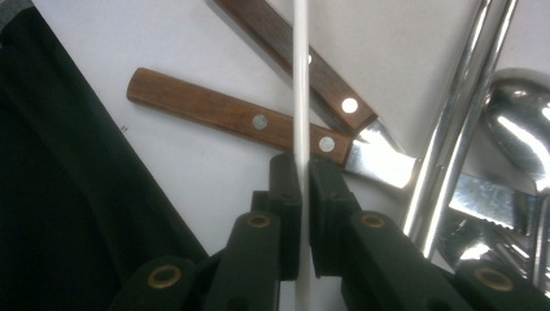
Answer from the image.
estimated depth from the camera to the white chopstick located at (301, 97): 10.6 cm
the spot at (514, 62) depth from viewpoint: 11.7 cm
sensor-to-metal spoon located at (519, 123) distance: 10.4 cm
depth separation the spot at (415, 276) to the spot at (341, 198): 2.2 cm
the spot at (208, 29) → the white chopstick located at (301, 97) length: 6.2 cm
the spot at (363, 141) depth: 10.9 cm
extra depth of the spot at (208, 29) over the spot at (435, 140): 2.2 cm
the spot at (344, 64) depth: 12.4 cm
